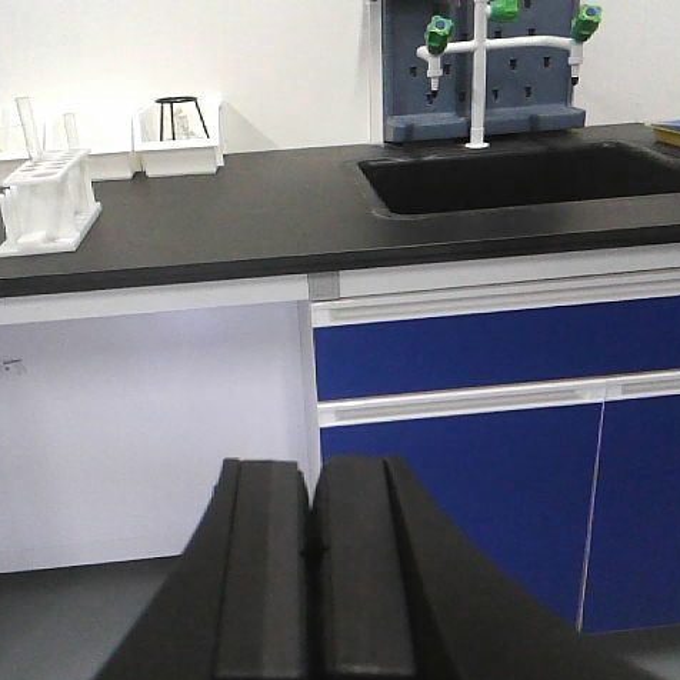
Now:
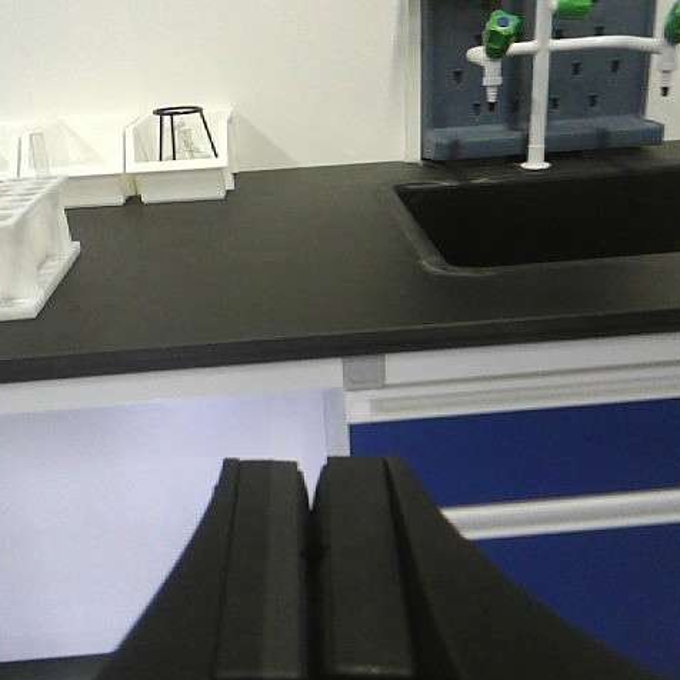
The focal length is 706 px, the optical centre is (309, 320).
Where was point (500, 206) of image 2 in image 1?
[447, 178]
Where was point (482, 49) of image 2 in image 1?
[425, 47]
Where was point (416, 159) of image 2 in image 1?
[379, 142]
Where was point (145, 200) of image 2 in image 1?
[149, 175]
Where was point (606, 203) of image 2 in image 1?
[534, 176]
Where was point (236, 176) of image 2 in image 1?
[225, 156]
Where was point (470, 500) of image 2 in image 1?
[405, 389]
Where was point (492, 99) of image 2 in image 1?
[434, 88]
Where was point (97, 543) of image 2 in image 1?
[111, 465]
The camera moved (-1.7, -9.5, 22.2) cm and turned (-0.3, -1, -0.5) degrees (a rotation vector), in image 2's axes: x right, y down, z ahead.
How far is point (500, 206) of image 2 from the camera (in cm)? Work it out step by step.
In image 1: (447, 178)
Lens distortion: small
Without the rotation = (447, 178) rotated by (0.3, 1, 0.5) degrees = (461, 175)
Shift in x = 461 - 500 = -39 px
Pixels from centre = 461 - 309 = 152 px
Depth = (focal length * move right - pixels from centre * move ahead) / shift = (706 * (-1.7) - 152 * 22.2) / (-39) = (-1200.2 - 3374.4) / (-39) = -4574.6 / (-39) = 117.3 cm
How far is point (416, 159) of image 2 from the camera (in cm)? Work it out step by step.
In image 1: (379, 142)
Lens distortion: small
Without the rotation = (379, 142) rotated by (0.3, 1, 0.5) degrees = (393, 138)
Shift in x = 393 - 416 = -23 px
Pixels from centre = 393 - 309 = 84 px
Depth = (focal length * move right - pixels from centre * move ahead) / shift = (706 * (-1.7) - 84 * 22.2) / (-23) = (-1200.2 - 1864.8) / (-23) = -3065 / (-23) = 133.3 cm
